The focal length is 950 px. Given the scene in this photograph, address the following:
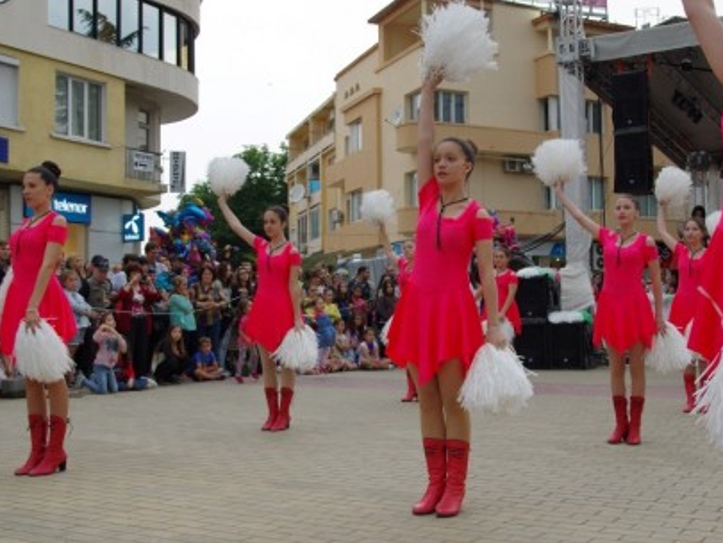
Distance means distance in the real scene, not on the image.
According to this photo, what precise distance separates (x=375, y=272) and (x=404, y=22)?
53.1 feet

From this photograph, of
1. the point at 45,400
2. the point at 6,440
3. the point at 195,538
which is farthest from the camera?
the point at 6,440

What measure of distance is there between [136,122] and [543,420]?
77.9 ft

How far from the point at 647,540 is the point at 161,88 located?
27.1m

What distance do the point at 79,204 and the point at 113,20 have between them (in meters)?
5.52

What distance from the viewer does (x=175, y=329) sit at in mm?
15206

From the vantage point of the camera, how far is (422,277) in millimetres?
5373

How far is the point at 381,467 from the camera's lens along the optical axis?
7.02 meters

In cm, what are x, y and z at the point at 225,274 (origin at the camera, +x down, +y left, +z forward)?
(5, 244, 1736)

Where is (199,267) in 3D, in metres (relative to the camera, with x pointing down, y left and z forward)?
(-0.08, 2.87, 17.05)

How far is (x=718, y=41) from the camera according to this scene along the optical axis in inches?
127

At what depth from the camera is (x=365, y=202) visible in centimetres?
906

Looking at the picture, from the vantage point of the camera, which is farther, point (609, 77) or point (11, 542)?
point (609, 77)

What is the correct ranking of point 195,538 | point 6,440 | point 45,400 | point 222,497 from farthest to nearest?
point 6,440 > point 45,400 > point 222,497 > point 195,538

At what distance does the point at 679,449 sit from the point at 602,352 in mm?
11605

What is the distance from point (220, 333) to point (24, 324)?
10086 millimetres

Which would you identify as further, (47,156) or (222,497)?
(47,156)

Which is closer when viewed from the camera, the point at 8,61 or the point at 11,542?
the point at 11,542

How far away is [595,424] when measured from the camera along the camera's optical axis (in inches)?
369

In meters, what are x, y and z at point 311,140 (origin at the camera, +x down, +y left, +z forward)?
(-8.81, 3.33, 64.59)

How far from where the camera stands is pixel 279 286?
29.8 feet

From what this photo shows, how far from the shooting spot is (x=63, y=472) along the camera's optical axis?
695 centimetres

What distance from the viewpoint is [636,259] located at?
7.86 meters
